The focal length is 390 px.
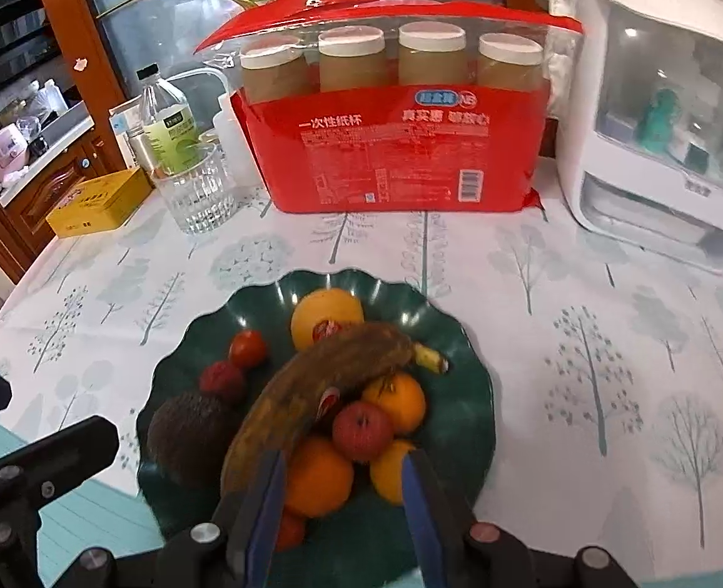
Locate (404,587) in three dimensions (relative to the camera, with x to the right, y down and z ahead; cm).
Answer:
(2.7, 16.5, 17.0)

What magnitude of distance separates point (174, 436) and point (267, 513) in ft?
0.464

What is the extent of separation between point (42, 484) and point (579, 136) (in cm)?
43.1

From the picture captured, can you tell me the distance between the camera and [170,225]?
0.455m

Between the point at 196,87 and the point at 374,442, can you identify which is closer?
the point at 374,442

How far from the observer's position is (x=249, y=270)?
0.367 m

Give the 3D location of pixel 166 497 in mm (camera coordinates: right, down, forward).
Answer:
(-128, 128, 198)

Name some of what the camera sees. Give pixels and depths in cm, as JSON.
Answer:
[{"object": "tabletop", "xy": [622, 318], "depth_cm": 28.3}, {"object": "green plate", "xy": [473, 404], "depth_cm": 22.4}]

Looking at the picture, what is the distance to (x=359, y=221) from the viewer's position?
401mm

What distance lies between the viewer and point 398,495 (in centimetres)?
18.7

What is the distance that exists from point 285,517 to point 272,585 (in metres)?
0.042

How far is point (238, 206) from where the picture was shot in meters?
0.456

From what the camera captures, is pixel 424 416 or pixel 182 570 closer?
pixel 182 570

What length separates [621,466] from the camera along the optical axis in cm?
19.9

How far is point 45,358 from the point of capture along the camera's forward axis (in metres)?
0.325

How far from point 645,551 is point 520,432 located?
130mm

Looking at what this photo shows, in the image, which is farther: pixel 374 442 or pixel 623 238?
pixel 623 238

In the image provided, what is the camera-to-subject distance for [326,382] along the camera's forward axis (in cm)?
19.6
